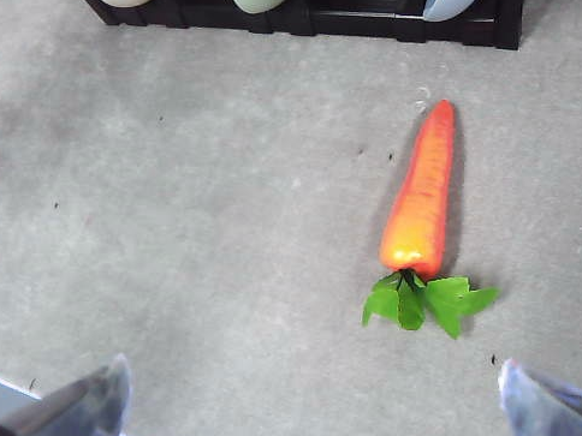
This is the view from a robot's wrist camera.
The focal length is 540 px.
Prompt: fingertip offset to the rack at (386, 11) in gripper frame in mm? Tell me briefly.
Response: That's 53 mm right, 108 mm up and 358 mm forward.

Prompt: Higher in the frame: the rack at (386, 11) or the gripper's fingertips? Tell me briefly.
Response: The rack at (386, 11) is higher in the frame.

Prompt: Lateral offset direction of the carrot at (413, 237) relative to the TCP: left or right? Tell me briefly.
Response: Right, no doubt.

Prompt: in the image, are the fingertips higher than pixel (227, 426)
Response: Yes.

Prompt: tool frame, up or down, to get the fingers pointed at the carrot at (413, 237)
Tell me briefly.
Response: Move the gripper down.

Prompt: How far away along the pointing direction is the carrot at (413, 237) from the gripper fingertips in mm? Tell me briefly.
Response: That'd be 210 mm.

